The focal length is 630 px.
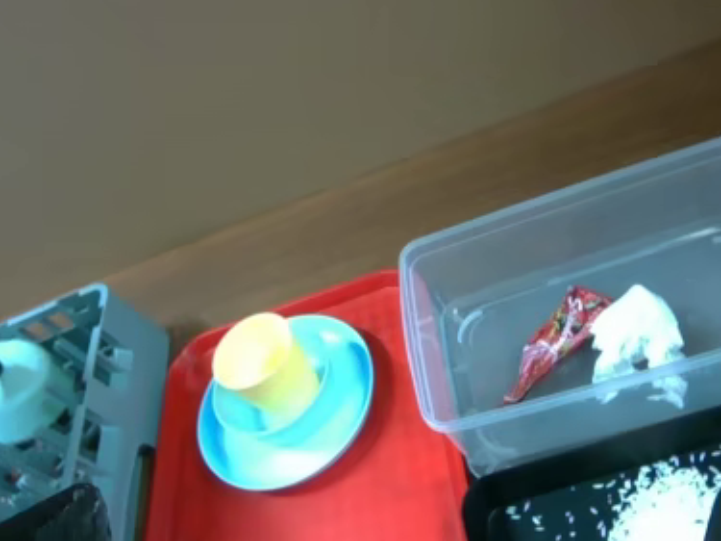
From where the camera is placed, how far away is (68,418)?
657 mm

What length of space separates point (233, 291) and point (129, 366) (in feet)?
0.51

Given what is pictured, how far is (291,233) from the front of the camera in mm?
781

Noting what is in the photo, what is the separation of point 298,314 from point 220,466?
179 millimetres

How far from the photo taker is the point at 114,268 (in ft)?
2.91

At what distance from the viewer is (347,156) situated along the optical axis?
781mm

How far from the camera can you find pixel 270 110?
732 mm

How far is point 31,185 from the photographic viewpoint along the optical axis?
2.585ft

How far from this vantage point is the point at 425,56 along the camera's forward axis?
0.69 meters

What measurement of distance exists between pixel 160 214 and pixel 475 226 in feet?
1.54

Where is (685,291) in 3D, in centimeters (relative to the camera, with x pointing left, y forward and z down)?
(-27.7, 51.1, 1.8)

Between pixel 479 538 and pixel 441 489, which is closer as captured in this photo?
pixel 479 538

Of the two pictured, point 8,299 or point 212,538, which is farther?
point 8,299

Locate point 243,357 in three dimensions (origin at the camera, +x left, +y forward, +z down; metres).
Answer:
(0.100, 0.546, 0.075)

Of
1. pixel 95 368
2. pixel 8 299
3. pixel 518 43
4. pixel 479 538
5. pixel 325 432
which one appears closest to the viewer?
pixel 479 538

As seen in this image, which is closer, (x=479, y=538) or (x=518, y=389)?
(x=479, y=538)

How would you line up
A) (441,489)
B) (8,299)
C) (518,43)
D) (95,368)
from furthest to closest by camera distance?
(8,299)
(518,43)
(95,368)
(441,489)

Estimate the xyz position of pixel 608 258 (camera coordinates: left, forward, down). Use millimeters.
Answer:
(-225, 550, -10)

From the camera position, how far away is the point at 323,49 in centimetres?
68.2

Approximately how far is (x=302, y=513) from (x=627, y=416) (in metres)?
0.28

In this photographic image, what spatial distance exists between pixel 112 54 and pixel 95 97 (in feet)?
0.19

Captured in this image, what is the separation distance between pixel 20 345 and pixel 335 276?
0.31 meters

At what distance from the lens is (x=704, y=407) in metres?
0.43
